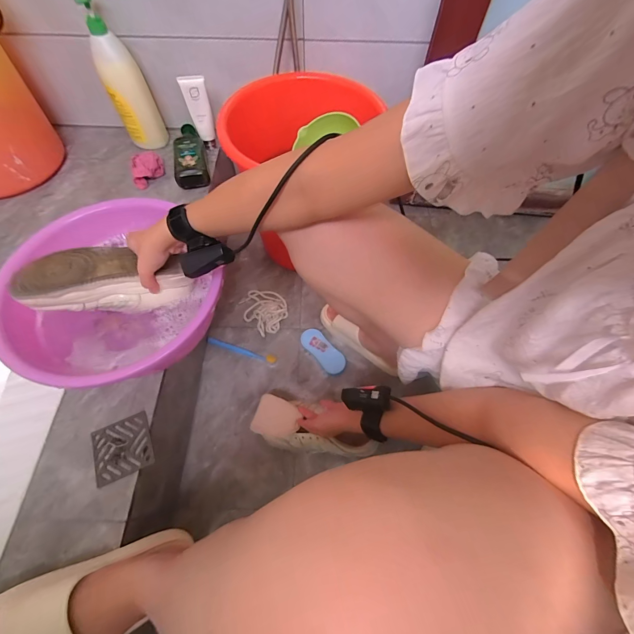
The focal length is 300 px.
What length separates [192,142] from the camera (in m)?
0.775

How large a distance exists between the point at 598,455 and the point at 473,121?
235mm

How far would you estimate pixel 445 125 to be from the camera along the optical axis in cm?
21.6

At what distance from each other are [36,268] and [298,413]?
0.503 metres

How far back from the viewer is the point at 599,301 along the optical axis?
0.687ft

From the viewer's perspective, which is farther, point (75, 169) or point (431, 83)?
point (75, 169)

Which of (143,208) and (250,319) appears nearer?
(143,208)

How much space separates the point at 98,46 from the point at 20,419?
0.761 meters

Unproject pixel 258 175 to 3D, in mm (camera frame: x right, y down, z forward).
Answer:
(-64, -154, 331)

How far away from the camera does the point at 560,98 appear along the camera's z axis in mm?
168

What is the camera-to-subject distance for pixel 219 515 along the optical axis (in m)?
0.588

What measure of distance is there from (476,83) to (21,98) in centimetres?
97.6

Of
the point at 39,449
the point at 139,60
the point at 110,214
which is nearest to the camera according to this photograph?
the point at 39,449

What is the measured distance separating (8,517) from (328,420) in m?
0.489

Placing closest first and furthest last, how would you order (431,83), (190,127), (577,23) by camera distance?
(577,23)
(431,83)
(190,127)

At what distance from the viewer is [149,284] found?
0.486 meters

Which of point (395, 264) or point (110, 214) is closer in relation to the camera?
point (395, 264)

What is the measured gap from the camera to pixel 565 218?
22.9 centimetres

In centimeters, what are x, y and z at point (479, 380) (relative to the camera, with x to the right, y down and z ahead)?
(18.7, 7.3, 35.1)

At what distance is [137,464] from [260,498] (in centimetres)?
24.9

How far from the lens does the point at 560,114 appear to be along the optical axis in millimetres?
173

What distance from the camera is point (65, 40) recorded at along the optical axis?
69.8cm

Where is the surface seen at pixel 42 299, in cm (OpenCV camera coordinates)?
(-39.7, -2.5, 43.9)
